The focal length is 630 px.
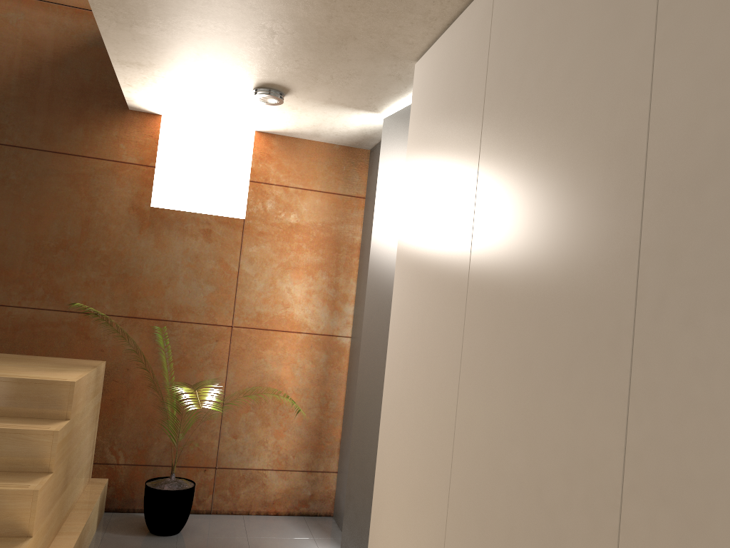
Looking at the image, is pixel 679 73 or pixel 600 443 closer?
pixel 679 73

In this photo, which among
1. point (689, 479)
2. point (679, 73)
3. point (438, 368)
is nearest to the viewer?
point (689, 479)

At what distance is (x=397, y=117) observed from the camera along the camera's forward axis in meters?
3.44

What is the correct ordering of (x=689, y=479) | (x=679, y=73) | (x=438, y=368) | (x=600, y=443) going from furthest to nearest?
(x=438, y=368), (x=600, y=443), (x=679, y=73), (x=689, y=479)

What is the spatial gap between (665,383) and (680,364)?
0.05 metres

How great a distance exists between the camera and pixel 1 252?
383 cm

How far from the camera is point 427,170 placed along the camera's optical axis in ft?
8.21

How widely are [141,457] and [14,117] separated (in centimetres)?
224

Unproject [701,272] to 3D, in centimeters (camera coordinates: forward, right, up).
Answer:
(106, 57, 0)

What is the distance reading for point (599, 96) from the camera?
4.64ft

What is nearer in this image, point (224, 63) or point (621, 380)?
point (621, 380)

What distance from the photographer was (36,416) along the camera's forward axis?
2.94m

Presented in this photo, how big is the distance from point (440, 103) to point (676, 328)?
5.10ft

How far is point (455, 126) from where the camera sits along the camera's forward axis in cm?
225

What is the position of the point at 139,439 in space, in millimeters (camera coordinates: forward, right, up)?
(3982, -1421, -1044)

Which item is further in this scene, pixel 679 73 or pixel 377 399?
pixel 377 399

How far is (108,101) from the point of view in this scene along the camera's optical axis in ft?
13.2

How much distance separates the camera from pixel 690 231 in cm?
110

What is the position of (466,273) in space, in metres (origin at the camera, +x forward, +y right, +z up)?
(2.01, 0.32, 0.00)

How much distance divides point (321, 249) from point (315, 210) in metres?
0.27

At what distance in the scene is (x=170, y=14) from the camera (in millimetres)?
2615

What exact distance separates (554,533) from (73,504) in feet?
9.30

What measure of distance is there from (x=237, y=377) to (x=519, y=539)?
2888 millimetres
